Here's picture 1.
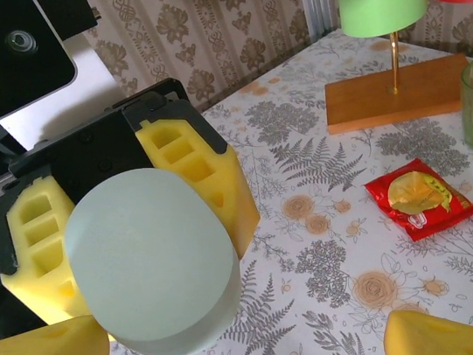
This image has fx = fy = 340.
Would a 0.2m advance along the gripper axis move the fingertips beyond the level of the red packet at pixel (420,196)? no
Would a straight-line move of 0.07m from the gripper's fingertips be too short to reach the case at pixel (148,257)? no
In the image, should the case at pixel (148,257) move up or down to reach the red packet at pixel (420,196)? up
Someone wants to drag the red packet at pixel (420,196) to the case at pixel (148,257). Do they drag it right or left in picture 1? left
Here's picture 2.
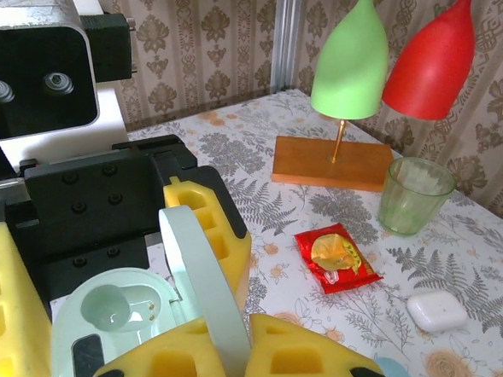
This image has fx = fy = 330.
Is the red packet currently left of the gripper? no
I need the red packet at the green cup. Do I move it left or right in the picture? right
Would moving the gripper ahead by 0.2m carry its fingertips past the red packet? no
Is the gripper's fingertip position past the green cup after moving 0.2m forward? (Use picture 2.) no
